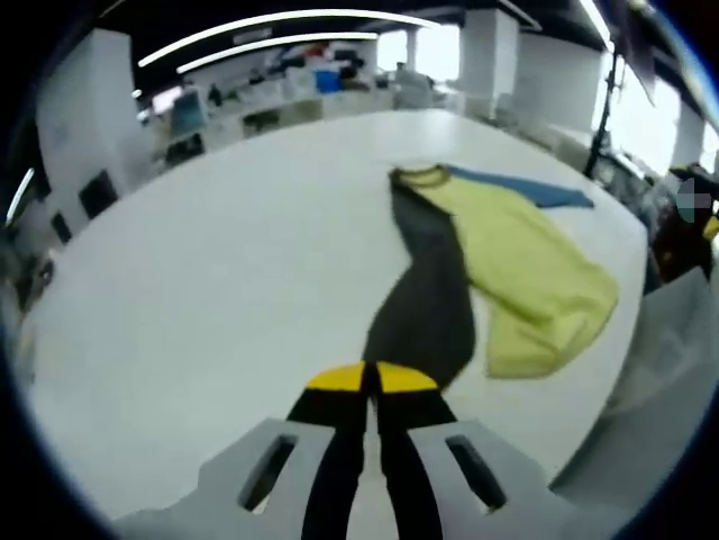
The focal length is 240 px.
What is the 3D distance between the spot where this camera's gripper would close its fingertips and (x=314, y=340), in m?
0.113

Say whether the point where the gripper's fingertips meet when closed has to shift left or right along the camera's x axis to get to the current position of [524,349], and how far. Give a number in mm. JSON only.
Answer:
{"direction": "right", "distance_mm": 162}

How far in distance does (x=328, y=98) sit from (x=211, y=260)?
2218 mm

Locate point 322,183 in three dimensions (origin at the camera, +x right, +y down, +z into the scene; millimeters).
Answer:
(-88, -155, 445)

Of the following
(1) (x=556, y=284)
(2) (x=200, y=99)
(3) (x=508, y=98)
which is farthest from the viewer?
(3) (x=508, y=98)

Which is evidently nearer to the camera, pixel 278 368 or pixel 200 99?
pixel 278 368

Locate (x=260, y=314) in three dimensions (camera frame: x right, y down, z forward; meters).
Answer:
(-0.120, 0.056, 0.243)

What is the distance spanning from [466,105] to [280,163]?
11.885 ft

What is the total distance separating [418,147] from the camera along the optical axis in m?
0.597

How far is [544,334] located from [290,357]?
26.3 cm

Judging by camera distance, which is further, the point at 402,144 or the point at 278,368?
the point at 402,144

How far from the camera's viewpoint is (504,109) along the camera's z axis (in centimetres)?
278.6

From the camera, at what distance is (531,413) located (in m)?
0.153

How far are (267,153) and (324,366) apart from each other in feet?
2.098

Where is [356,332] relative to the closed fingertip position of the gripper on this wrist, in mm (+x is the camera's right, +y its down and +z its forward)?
(-9, 17, 105)

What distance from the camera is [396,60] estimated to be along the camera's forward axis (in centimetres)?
378.6

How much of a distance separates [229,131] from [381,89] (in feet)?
5.210

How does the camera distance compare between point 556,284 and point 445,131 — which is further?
point 445,131

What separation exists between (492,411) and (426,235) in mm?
224

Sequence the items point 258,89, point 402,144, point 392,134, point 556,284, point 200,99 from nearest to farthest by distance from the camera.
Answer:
point 556,284 < point 402,144 < point 392,134 < point 200,99 < point 258,89

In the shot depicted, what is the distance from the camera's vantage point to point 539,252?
0.298 metres

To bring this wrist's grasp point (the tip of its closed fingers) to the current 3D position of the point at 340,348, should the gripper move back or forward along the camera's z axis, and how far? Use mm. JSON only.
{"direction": "forward", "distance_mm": 93}

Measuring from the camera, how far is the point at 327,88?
1914 mm

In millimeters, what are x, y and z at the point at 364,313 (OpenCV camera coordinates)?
(-4, 51, 245)

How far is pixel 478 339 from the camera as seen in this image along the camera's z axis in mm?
216

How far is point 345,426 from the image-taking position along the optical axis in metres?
0.063

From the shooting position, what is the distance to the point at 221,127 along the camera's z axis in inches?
62.27
